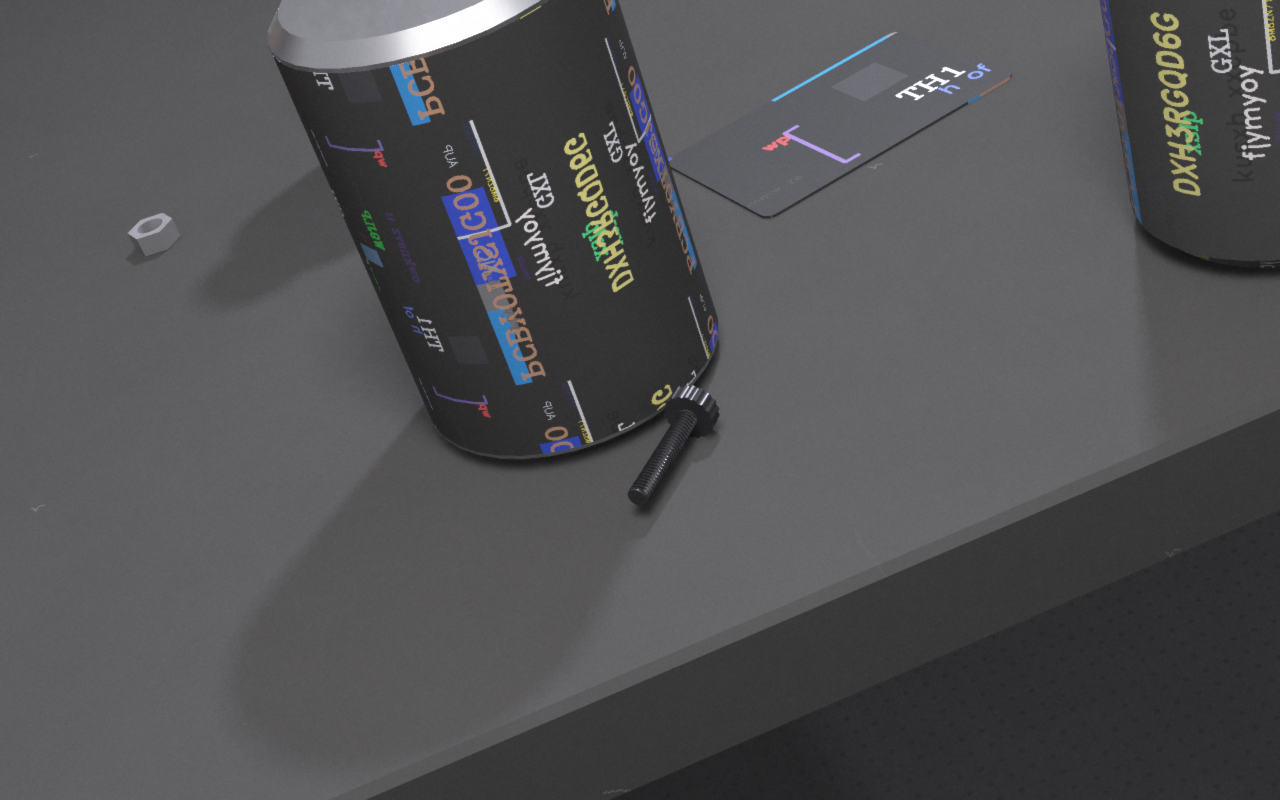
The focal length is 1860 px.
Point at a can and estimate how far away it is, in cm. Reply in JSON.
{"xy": [507, 210], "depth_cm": 38.7}
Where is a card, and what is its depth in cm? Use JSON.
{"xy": [836, 122], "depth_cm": 51.9}
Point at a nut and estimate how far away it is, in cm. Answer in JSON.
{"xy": [154, 234], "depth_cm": 57.4}
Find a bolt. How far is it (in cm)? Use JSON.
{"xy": [684, 423], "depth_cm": 41.3}
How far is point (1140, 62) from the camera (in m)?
0.394
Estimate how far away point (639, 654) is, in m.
0.368
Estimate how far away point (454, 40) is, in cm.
36.6
